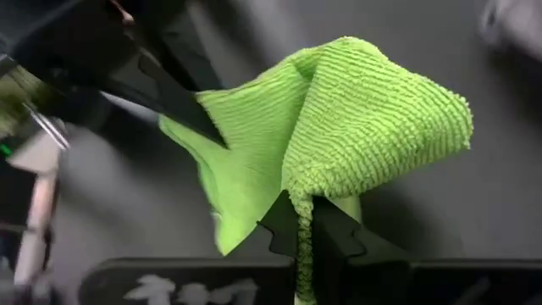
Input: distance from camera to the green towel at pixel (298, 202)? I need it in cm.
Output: 9.0 cm.
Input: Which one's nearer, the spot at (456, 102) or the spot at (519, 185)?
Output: The spot at (456, 102).
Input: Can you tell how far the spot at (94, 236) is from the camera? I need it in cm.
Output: 34.9 cm.
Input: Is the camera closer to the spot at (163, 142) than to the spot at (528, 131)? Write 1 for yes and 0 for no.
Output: 0
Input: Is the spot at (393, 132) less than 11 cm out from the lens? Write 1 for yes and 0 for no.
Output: 1
